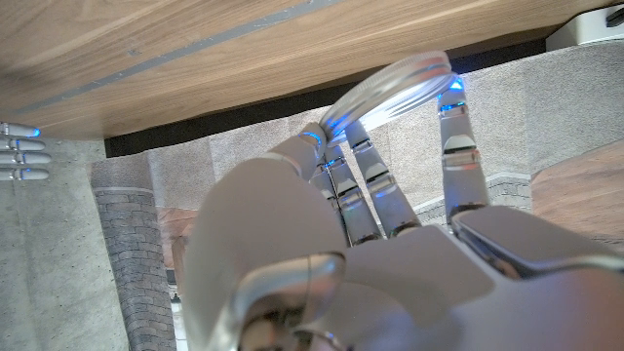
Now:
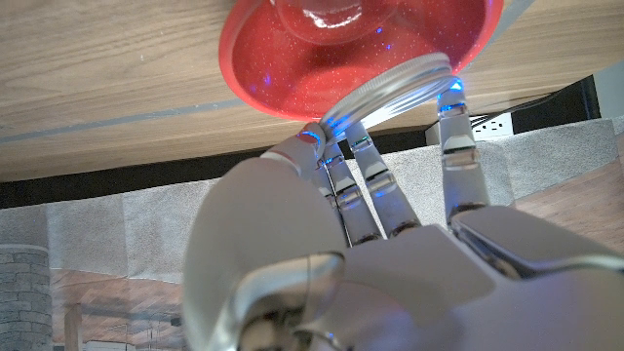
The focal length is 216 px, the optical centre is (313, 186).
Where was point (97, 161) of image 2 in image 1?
[187, 105]
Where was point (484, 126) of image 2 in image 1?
out of view
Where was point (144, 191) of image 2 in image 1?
[228, 133]
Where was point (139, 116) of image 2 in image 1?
[250, 25]
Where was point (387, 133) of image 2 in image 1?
[493, 47]
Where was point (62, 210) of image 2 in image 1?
[160, 155]
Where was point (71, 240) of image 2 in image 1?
[170, 182]
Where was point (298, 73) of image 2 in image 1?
out of view
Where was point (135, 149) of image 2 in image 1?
[224, 85]
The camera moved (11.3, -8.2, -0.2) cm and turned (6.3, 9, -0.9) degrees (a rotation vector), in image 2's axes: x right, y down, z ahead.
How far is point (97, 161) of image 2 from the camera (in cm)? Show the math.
Same point in image 1: (187, 105)
Lens distortion: small, but non-square pixels can throw off triangulation
Estimated depth ~ 52.1 cm
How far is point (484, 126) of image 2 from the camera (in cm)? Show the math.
Same point in image 1: out of view, so can't triangulate
Estimated depth ~ 43.3 cm
